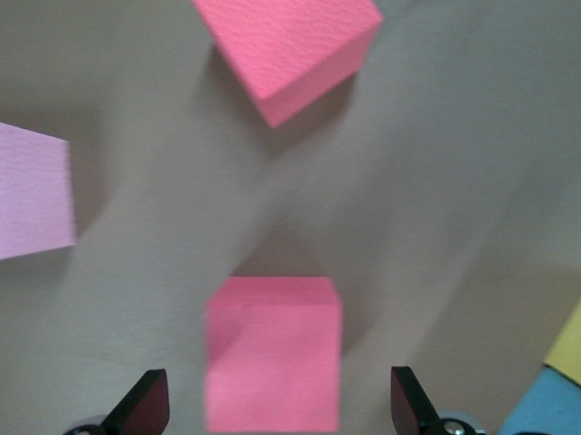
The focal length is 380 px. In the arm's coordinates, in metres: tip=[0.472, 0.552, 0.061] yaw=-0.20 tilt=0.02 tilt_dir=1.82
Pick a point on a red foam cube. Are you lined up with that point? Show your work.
Red foam cube: at (274, 353)
Where the gripper would land: (279, 373)
Gap right in the image ≈ -0.002 m
Gap up in the image ≈ 0.009 m
Image right, in the arm's axes = (cos(yaw), sin(yaw)) = (cos(-0.20), sin(-0.20)) = (0.980, -0.199)
Image up, in the arm's axes = (-sin(yaw), cos(yaw)) = (0.199, 0.980)
Move = gap right * image right + gap up * image up = -0.002 * (0.980, -0.199) + 0.009 * (0.199, 0.980) = (0.000, 0.009) m
New position = tip + move = (0.472, 0.552) + (0.000, 0.009) = (0.472, 0.561) m
Length of the move = sqrt(0.000^2 + 0.009^2) = 0.009 m
Lined up (within 0.02 m)? 0.009 < 0.02, so yes
